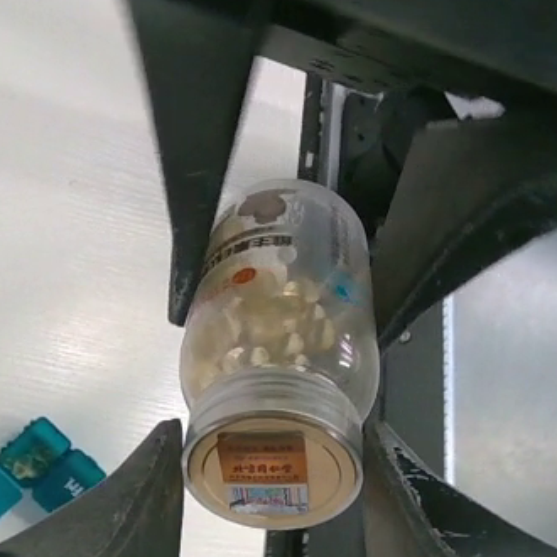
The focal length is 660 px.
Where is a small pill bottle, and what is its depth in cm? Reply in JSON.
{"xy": [279, 351], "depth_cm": 14.9}
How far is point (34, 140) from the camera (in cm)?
47.8
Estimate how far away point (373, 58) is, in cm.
14.7
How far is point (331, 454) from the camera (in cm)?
14.2
